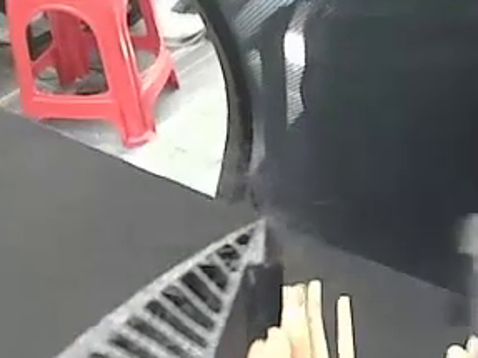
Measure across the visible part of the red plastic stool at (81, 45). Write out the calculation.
Real size ≈ 29.2 cm
Edges: (13, 56), (159, 33)
Size in the image = √((159 - 13)² + (56 - 33)²) = 148 px
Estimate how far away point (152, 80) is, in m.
1.56
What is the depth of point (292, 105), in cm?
75.2
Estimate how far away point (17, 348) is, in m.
0.47
